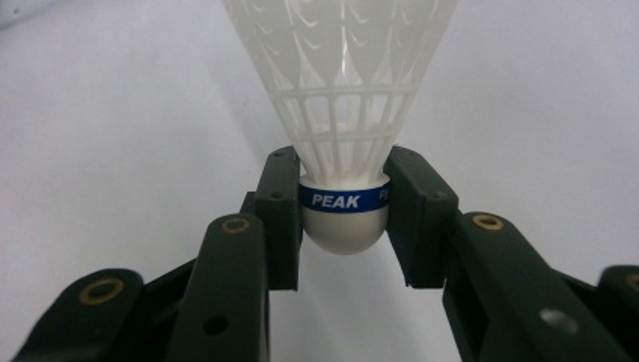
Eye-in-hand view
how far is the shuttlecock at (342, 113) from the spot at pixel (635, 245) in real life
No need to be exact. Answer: They're about 164 mm apart.
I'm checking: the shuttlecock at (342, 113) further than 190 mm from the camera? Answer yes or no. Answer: no
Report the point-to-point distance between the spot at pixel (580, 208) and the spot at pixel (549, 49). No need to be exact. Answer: They're about 80 mm apart.
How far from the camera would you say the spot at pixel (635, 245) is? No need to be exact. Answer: Roughly 151 mm.
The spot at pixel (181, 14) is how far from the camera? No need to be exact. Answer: It's about 172 mm away.
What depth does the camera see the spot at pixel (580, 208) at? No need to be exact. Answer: I'd estimate 153 mm.
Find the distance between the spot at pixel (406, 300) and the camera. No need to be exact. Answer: Approximately 152 mm.
